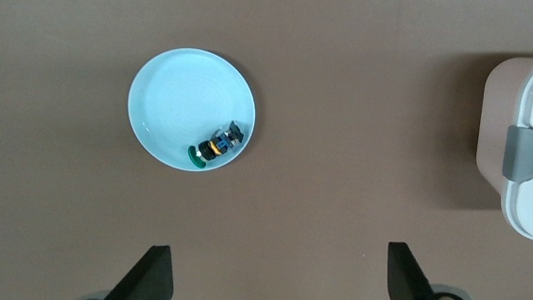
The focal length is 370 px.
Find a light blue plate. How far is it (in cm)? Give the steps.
Pixel: (187, 93)
Edges: (128, 109), (254, 109)
Span in the image = 254 - 128 = 126 px
Physical span ≈ 18.5 cm
Distance = focal length · physical span / span in the image = 370 · 18.5 / 126 = 54.3 cm
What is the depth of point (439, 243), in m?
0.62
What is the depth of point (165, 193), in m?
0.59
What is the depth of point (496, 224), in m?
0.61
